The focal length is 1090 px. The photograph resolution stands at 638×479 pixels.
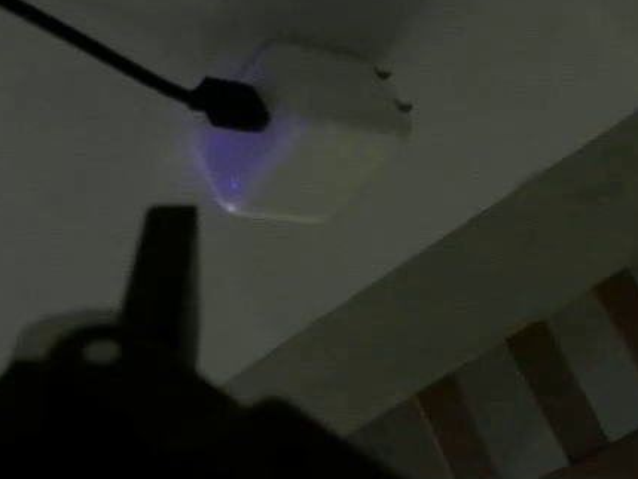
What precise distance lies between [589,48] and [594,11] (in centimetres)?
2.0

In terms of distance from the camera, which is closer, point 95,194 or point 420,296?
point 95,194

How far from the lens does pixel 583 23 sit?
352 mm

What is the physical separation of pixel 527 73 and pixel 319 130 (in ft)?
0.351

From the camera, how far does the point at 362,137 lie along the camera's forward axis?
0.297 meters

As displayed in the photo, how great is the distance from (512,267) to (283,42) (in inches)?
9.46

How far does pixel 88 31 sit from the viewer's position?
26.1 centimetres

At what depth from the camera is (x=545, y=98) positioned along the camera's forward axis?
15.05 inches

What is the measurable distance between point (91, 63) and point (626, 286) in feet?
1.758

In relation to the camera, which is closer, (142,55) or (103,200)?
(142,55)

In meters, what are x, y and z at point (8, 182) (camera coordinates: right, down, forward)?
(-0.084, -0.016, 0.294)

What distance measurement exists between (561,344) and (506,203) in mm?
318

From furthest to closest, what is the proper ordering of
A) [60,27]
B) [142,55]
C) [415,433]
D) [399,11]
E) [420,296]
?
[415,433], [420,296], [399,11], [142,55], [60,27]

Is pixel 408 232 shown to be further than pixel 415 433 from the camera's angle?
No

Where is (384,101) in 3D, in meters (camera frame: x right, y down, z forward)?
(0.019, -0.039, 0.308)

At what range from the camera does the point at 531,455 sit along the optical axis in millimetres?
727

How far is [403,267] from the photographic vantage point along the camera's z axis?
0.450 metres

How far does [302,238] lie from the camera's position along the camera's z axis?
0.390 meters

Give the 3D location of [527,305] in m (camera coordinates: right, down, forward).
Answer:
(0.105, 0.033, 0.559)

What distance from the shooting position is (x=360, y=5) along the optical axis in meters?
0.297

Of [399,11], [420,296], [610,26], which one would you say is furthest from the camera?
[420,296]

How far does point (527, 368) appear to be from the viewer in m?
0.742

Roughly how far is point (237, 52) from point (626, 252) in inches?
12.83
